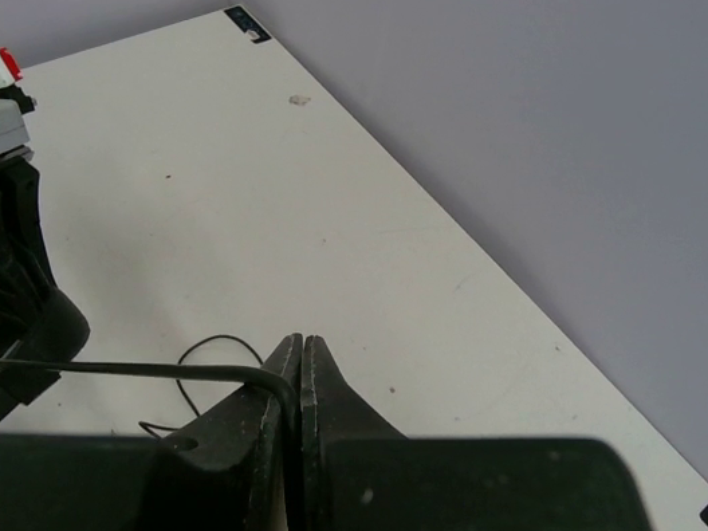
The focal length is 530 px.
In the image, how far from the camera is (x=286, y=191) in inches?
27.66

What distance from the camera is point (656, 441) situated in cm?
56.9

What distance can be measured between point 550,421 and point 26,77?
0.858 metres

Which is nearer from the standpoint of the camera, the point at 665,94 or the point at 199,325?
the point at 665,94

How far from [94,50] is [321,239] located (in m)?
0.504

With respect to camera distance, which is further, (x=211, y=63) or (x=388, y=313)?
(x=211, y=63)

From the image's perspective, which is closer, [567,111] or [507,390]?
[567,111]

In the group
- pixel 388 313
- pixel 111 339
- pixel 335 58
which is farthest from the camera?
pixel 335 58

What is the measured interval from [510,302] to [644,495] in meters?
0.244

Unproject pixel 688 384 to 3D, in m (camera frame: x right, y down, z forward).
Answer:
(0.332, 0.118, 0.529)

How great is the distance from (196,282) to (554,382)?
0.424 m

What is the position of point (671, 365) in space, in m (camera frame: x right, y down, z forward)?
(0.319, 0.101, 0.538)

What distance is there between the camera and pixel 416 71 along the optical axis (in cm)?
66.8

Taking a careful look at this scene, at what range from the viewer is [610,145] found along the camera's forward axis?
19.53 inches

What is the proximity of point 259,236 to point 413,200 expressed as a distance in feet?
0.707

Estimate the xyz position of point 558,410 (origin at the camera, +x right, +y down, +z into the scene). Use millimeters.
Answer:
(222, 159, 574)

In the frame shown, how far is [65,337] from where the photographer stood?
0.332m

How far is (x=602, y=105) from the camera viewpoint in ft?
1.597

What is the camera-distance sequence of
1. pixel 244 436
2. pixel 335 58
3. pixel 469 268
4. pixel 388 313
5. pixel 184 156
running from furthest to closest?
1. pixel 335 58
2. pixel 184 156
3. pixel 469 268
4. pixel 388 313
5. pixel 244 436

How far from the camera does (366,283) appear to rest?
0.635 m

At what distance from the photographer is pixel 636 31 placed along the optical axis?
0.438m

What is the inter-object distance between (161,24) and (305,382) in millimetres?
962

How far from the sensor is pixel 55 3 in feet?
2.538
